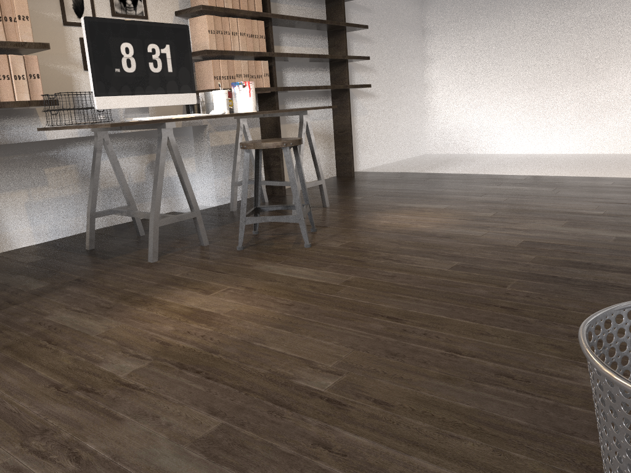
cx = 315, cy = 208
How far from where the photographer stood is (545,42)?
18.2ft

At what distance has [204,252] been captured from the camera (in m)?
2.71

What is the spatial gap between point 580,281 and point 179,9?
2.96m

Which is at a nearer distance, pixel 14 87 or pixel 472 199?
pixel 14 87

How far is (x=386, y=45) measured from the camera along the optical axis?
570 centimetres

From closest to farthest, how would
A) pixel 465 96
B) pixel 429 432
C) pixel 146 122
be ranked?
pixel 429 432
pixel 146 122
pixel 465 96

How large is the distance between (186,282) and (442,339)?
3.67ft

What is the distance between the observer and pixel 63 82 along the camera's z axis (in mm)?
3041

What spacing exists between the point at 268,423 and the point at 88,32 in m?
2.21

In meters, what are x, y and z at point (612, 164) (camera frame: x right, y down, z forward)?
(2.52, -0.37, 4.64)

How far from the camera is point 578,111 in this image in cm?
547

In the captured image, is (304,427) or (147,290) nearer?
(304,427)

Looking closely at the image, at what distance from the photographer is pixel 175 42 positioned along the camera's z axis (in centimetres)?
306

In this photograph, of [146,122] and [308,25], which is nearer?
[146,122]

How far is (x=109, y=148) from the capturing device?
117 inches

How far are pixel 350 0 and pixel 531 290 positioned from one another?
4.00 meters

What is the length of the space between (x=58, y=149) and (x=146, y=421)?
242 cm

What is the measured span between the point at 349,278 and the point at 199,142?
86.4 inches

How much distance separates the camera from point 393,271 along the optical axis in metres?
2.19

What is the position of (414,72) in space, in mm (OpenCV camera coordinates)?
(1128, -1540, 6222)

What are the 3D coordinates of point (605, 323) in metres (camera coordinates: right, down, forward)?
(0.84, 0.33, 1.57)

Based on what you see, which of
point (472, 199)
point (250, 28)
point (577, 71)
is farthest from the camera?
point (577, 71)

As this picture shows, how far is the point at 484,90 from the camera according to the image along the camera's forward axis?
6.01 m
